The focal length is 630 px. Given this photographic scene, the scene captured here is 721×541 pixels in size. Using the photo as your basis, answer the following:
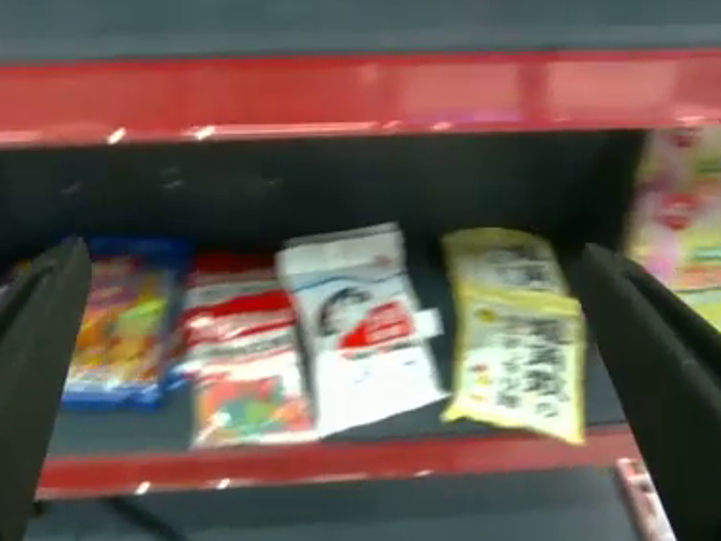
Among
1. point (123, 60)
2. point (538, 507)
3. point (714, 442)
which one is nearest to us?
point (714, 442)

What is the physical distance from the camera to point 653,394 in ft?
0.346

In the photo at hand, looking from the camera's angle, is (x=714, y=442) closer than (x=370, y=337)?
Yes

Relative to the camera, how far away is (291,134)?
0.335 m

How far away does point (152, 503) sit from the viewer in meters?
0.934

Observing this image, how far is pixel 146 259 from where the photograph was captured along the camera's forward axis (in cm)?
72.7

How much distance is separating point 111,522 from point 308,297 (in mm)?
530

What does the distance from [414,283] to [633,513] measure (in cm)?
54.6

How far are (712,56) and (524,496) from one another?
80.9 centimetres

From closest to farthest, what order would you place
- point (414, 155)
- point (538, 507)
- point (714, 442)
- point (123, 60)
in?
point (714, 442) < point (123, 60) < point (414, 155) < point (538, 507)

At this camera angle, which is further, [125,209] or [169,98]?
[125,209]

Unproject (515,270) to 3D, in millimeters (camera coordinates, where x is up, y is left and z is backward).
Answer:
(-1, -185, -786)

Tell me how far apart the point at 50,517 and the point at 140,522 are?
14.0 cm

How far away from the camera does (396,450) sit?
0.631 m

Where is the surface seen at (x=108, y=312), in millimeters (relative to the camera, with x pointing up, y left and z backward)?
(-47, 280, -669)

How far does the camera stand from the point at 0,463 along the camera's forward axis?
3.07 inches

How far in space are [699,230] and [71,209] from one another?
67.4 centimetres

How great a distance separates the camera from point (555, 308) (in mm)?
744

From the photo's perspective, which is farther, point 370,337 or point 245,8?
point 370,337

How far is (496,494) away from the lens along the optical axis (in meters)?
1.007

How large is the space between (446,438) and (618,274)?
546 millimetres

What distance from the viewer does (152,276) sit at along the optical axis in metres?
0.710

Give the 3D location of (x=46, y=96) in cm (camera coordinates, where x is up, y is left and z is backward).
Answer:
(9.0, 16.2, -31.0)
